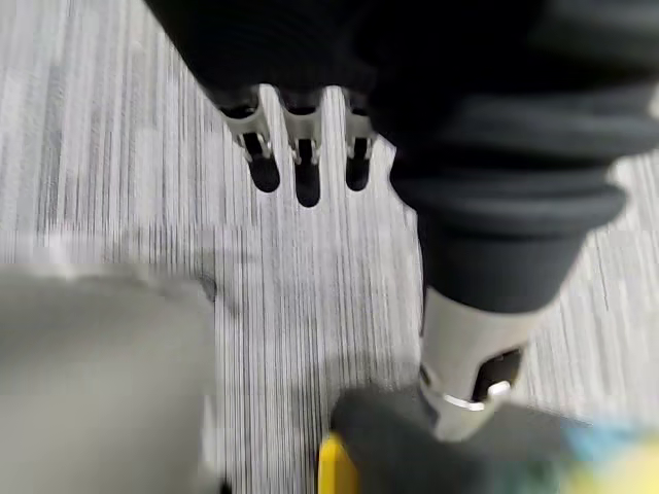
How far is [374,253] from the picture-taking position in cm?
63.2

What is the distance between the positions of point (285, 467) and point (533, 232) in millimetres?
609

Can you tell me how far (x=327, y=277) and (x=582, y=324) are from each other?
0.697 metres

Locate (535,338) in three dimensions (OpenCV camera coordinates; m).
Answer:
(0.469, 0.196, 0.736)

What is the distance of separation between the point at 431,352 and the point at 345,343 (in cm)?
49.2

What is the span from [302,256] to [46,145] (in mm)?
435

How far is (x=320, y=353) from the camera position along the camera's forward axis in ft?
1.877

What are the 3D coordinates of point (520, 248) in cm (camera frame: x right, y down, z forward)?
(4.0, -0.2, 6.7)

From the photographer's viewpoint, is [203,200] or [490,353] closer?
[490,353]

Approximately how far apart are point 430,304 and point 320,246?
1.640 feet

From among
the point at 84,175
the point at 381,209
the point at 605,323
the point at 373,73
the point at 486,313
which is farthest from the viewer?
the point at 605,323

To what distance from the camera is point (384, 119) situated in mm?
60

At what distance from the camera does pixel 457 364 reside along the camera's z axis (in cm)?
11.0

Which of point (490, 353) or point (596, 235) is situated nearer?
point (490, 353)

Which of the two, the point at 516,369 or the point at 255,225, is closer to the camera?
the point at 516,369

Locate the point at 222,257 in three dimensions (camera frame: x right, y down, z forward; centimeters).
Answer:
(-20.1, 0.4, 53.9)

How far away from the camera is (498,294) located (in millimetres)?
87

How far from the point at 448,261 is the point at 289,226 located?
1.684 ft

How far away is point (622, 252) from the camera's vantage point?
0.911 metres

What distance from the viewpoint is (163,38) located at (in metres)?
0.555

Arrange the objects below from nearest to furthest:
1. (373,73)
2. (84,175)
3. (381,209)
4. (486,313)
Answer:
(373,73) → (486,313) → (84,175) → (381,209)

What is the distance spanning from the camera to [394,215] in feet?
2.165

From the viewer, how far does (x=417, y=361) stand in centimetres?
63.1
